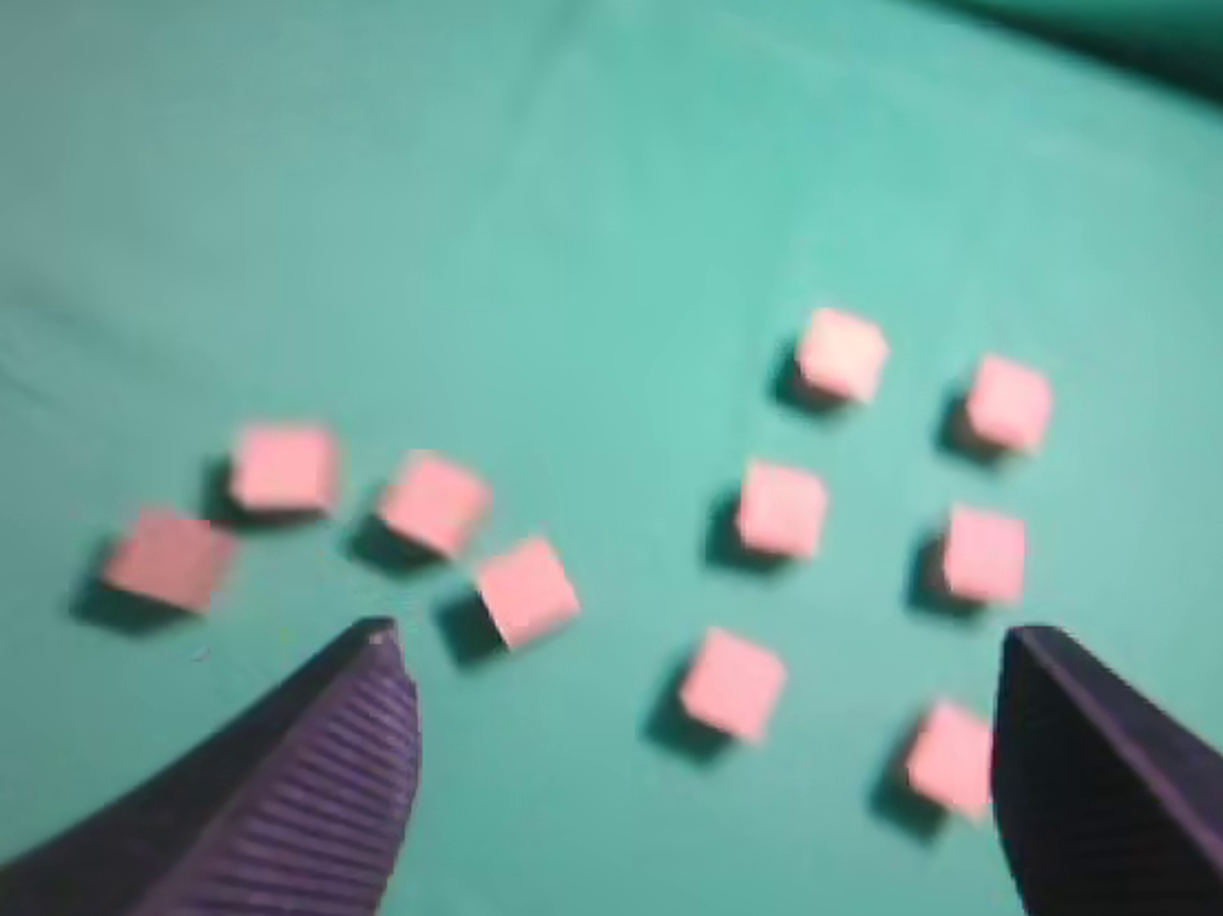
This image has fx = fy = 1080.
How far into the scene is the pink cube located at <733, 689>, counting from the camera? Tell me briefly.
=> The pink cube located at <733, 689> is at a depth of 16.0 in.
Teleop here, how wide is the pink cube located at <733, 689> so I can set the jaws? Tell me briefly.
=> To grasp the pink cube located at <733, 689>, the gripper must open about 1.4 in.
